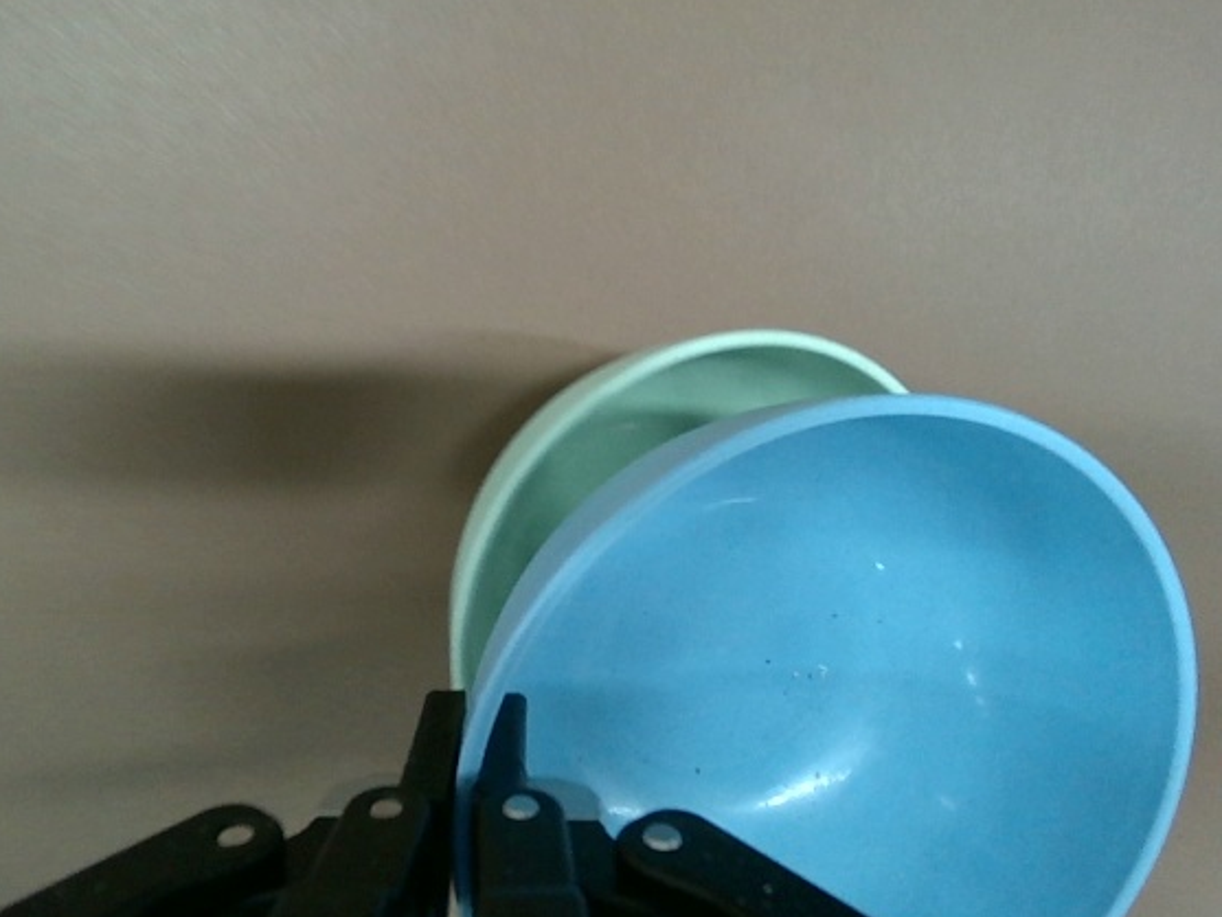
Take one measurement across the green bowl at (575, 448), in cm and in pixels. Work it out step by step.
True span ≈ 11.4 cm
Edge pixels: (453, 580), (815, 335)
Span in the image = √((815 − 453)² + (580 − 335)²) = 437 px
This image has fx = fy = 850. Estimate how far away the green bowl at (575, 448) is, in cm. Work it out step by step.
Depth = focal length × true span / span in the image = 850 × 11.4 / 437 = 22.2 cm
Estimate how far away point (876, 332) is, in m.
0.267
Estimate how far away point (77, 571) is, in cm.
20.5
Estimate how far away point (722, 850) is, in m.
0.107
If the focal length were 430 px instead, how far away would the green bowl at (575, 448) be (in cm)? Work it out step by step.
Depth = focal length × true span / span in the image = 430 × 11.4 / 437 = 11.2 cm
